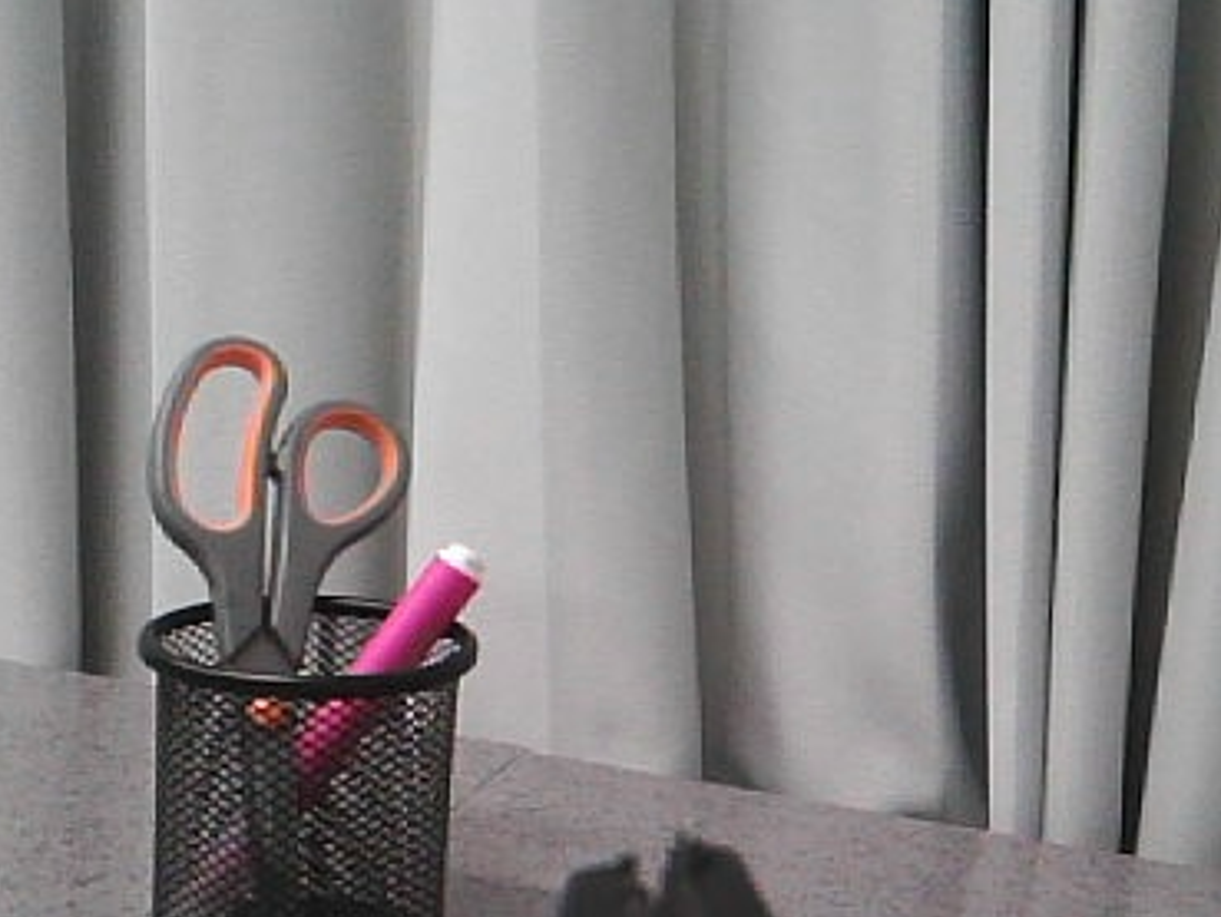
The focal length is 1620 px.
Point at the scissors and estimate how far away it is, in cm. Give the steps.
Position in the image: (263, 557)
Edge pixels: (153, 446), (332, 558)
Span in the image = √((332 − 153)² + (558 − 446)²) = 211 px
Actual span ≈ 6.1 cm
Depth = focal length × actual span ÷ span in the image = 1620 × 6.1 ÷ 211 = 46.8 cm
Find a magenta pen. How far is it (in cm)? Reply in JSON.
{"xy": [431, 604], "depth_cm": 46.3}
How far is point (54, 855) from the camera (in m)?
0.524
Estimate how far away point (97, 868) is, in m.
0.519
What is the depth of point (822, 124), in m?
0.636
